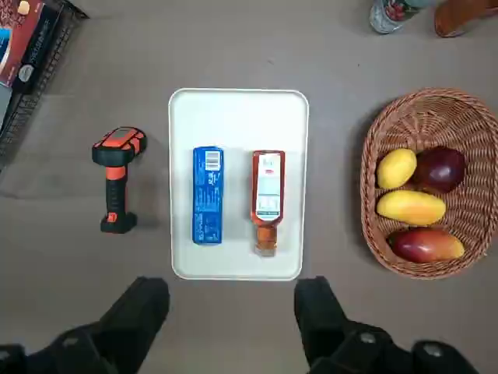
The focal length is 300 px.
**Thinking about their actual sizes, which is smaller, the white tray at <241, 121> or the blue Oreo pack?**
the blue Oreo pack

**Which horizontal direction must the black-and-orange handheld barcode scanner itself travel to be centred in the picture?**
right

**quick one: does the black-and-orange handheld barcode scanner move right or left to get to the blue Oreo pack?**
right

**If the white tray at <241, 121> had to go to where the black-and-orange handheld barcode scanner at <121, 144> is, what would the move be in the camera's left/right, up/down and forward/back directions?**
left by 202 millimetres / down by 54 millimetres / back by 66 millimetres

